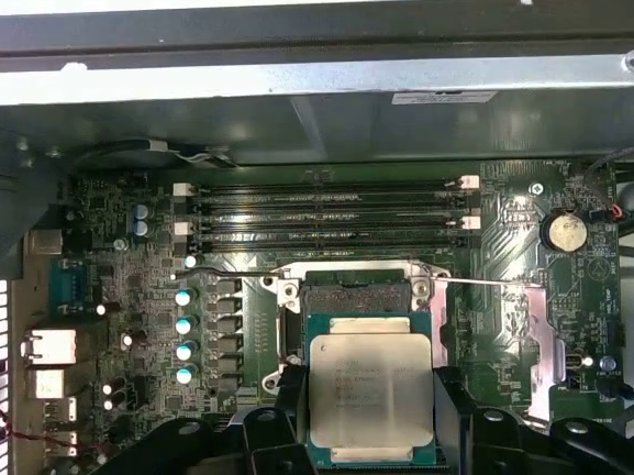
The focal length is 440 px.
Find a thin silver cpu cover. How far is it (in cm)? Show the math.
Location: (370, 380)
Edges: (370, 334), (370, 446)
Size in the image = 446 - 334 = 112 px
Physical size ≈ 3.8 cm
Distance = focal length × physical size / size in the image = 440 × 3.8 / 112 = 14.9 cm
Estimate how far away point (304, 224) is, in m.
0.236
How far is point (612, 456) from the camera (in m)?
0.094
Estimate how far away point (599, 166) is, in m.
0.221
